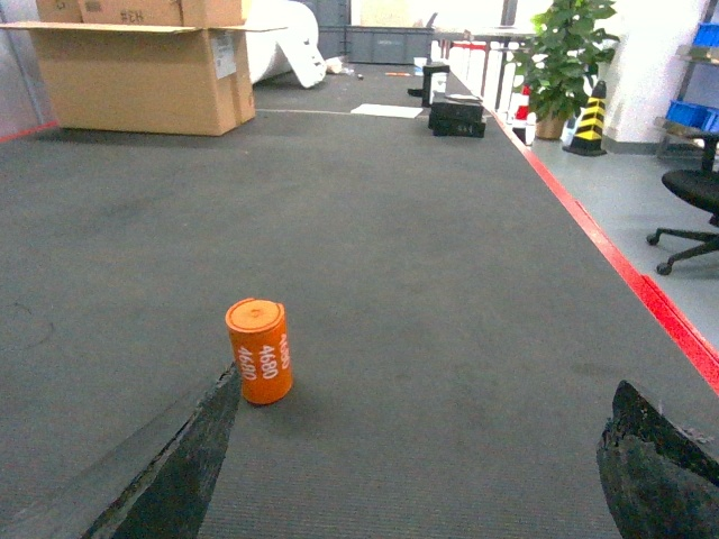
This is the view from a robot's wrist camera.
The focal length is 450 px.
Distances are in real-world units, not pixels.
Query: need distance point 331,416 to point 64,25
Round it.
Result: 114 centimeters
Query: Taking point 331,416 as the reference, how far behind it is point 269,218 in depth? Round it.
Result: 35 centimeters
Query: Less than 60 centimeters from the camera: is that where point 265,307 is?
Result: yes
